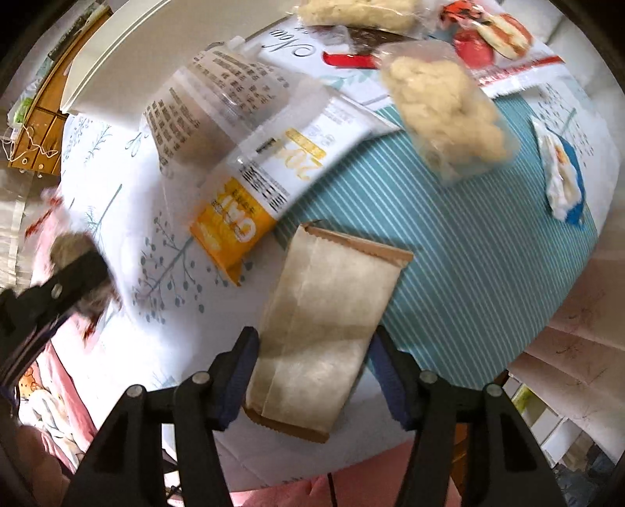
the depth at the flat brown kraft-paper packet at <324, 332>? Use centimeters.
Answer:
9.7 centimeters
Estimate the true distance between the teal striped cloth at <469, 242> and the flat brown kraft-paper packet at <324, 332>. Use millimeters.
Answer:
82 millimeters
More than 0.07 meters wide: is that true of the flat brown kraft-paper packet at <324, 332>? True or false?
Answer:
False
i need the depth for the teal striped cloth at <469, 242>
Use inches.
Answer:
3.9 inches
